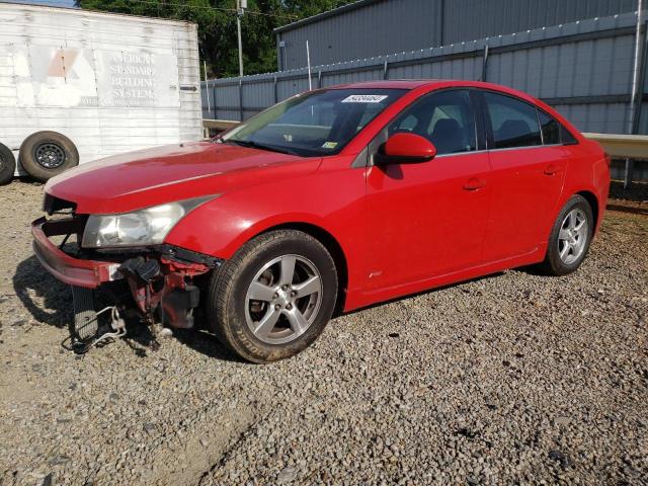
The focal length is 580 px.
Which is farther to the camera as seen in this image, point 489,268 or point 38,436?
point 489,268

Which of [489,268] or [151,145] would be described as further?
[151,145]

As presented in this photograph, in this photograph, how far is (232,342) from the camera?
3160 mm

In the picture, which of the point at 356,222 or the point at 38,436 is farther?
the point at 356,222

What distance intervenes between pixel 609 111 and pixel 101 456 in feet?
30.6

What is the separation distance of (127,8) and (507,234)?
174 feet

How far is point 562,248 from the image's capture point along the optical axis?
4953 mm

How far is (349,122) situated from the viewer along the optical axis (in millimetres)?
3803

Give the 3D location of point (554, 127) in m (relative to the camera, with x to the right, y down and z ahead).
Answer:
(1.91, -0.96, 4.79)

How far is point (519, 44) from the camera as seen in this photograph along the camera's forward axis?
1047 cm

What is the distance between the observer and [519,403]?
2977mm

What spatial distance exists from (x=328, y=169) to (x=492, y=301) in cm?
186

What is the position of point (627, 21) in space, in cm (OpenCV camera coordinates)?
(460, -336, 877)

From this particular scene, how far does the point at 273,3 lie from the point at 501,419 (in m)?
56.4

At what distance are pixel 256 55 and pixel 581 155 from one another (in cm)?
5271

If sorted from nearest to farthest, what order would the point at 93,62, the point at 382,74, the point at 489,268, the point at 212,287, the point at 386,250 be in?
the point at 212,287 < the point at 386,250 < the point at 489,268 < the point at 93,62 < the point at 382,74

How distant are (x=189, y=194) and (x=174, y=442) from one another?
1241mm

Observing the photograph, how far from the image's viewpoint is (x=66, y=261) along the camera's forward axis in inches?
123

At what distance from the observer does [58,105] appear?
10.1m

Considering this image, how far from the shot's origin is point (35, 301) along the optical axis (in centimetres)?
430

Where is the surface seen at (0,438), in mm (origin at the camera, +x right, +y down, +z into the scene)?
(-1477, 895, 2637)

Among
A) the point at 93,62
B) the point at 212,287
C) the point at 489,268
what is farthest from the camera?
the point at 93,62

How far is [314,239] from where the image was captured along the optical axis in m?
3.36
